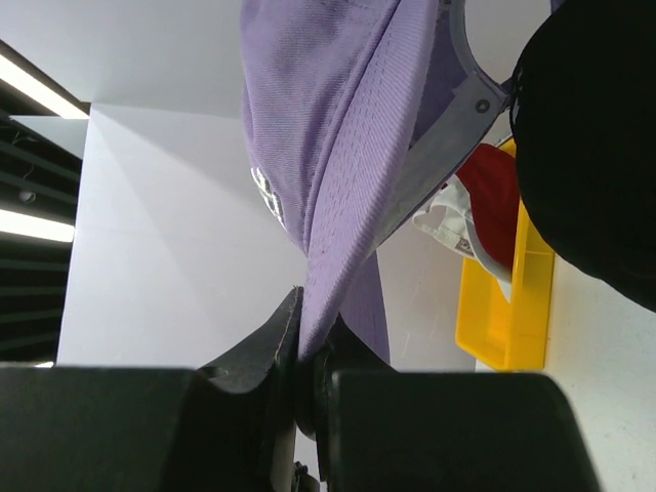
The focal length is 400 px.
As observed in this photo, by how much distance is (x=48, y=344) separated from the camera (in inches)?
111.12

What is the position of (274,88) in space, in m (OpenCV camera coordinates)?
(-0.020, -0.059, 0.144)

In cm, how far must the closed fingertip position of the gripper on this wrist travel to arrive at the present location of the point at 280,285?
79.3

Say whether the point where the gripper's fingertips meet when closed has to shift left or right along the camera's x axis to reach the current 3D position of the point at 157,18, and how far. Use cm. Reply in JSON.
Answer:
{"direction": "left", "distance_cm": 26.0}

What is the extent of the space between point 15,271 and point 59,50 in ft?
7.24

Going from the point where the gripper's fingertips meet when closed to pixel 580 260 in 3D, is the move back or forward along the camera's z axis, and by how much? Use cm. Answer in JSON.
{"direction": "forward", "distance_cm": 4.2}

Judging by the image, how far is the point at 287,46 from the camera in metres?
0.14

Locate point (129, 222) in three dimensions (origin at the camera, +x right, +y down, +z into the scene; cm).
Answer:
(-47.4, -7.0, 95.2)

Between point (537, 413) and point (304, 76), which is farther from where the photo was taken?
point (304, 76)

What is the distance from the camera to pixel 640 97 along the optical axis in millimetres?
134

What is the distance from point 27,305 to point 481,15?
9.788 feet

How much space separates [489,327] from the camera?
80.4 centimetres

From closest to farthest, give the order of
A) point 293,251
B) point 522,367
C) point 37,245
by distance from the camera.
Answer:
point 522,367, point 293,251, point 37,245

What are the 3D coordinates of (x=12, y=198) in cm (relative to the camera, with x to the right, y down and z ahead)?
(-196.5, -33.5, 247.0)

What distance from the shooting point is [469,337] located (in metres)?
0.81

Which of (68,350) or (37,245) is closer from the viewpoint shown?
(68,350)

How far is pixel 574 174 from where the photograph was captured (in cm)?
16.1

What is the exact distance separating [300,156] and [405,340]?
83.6cm

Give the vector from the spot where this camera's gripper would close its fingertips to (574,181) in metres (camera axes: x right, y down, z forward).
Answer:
(0.107, -0.045, 0.013)

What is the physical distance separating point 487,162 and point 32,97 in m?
2.73

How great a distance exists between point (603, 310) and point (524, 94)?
1.346ft

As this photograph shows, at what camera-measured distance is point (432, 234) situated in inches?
32.80

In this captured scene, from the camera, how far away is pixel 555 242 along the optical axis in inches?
7.98

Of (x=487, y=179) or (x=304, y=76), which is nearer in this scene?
(x=304, y=76)

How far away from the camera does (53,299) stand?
8.946 feet

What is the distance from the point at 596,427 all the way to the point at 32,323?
3.16 meters

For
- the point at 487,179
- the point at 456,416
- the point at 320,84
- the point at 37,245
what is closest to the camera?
the point at 456,416
